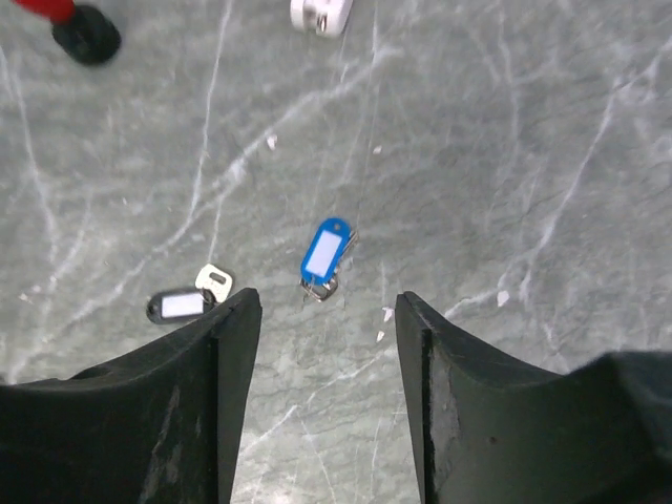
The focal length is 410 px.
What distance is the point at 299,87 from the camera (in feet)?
1.00

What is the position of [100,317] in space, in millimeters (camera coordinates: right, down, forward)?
(-170, 48, 286)

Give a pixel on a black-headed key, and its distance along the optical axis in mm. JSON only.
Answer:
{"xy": [185, 305], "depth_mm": 280}

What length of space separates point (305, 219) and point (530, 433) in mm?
249

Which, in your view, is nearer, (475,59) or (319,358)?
(319,358)

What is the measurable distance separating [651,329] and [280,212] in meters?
0.26

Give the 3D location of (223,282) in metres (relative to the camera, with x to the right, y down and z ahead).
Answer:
(-0.083, 0.023, 0.285)

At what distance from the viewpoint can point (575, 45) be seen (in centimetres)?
30.0

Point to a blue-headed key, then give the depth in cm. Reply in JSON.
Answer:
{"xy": [322, 255], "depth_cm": 28.2}

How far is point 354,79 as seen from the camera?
304 mm

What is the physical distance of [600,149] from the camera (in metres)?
0.29

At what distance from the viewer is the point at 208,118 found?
0.998 feet

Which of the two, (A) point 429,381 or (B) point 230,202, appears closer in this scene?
(A) point 429,381

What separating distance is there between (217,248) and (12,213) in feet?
0.52

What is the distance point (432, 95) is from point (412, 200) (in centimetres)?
8.0

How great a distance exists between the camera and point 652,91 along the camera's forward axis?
0.29 metres

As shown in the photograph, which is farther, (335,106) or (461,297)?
(335,106)

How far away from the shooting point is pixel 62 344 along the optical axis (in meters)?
0.28

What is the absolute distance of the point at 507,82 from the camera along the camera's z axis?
0.30 m
